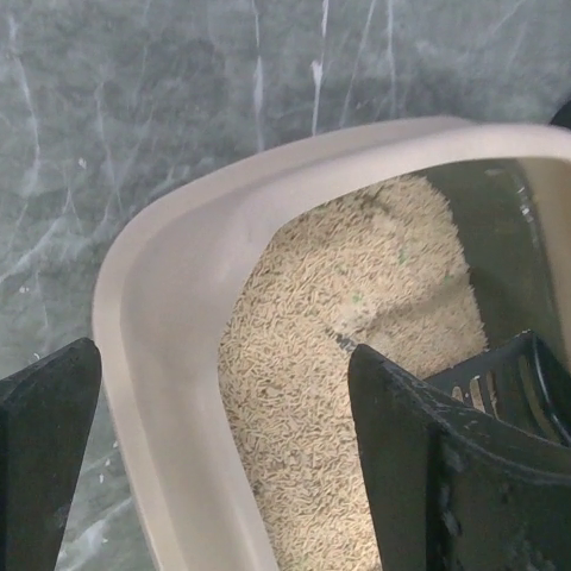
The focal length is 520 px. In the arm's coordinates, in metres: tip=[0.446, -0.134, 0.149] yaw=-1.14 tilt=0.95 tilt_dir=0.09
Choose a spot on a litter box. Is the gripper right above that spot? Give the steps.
Litter box: pixel (516, 175)
Going straight down, the gripper lands at: (179, 334)
Error right in the picture ≈ 0.210 m
Error up in the picture ≈ 0.082 m
Picture right, in the arm's axes = (cos(yaw), sin(yaw)) = (cos(-1.14), sin(-1.14)) = (0.418, -0.909)
Picture up, in the arm's axes = (-sin(yaw), cos(yaw)) = (0.909, 0.418)
Move = error right × picture right + error up × picture up = 0.210 × (0.418, -0.909) + 0.082 × (0.909, 0.418) = (0.162, -0.157) m
Goal = tip + move = (0.446, -0.134) + (0.162, -0.157) = (0.608, -0.291) m
Length of the move = √(0.162² + (-0.157)²) = 0.226 m
Lined up (within 0.02 m)? 0.226 ≥ 0.02, so no
